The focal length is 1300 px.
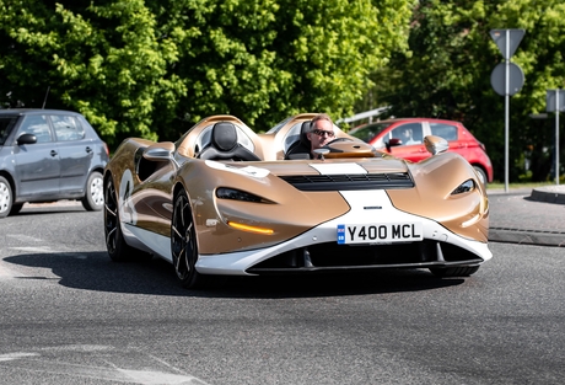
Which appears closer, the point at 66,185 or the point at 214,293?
the point at 214,293

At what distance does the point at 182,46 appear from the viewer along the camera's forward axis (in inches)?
1291

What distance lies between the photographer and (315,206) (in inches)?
336

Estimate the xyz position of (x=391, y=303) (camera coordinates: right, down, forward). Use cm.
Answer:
(70, 71, 836)

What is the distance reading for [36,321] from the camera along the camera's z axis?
25.0 feet

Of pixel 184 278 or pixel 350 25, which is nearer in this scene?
pixel 184 278

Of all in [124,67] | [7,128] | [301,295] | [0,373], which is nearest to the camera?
[0,373]

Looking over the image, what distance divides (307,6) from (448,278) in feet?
86.0

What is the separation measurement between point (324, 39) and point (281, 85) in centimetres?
187

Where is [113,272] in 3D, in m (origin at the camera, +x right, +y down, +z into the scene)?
(-1.38, 0.65, 10.59)

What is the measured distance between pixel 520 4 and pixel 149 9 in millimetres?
20323

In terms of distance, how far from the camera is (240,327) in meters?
7.28

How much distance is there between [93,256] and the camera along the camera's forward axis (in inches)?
480

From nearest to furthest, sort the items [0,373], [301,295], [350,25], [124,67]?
1. [0,373]
2. [301,295]
3. [124,67]
4. [350,25]

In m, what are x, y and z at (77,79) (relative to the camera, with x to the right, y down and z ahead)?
(-5.00, -2.77, 31.79)

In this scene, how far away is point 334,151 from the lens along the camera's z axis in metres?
10.0

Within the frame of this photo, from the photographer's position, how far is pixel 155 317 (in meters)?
7.72

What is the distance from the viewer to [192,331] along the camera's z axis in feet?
23.4

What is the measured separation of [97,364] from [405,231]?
9.84ft

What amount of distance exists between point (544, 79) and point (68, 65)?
22.0m

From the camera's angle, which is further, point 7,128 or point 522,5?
point 522,5

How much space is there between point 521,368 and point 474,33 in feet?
150

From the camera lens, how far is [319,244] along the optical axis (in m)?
8.46
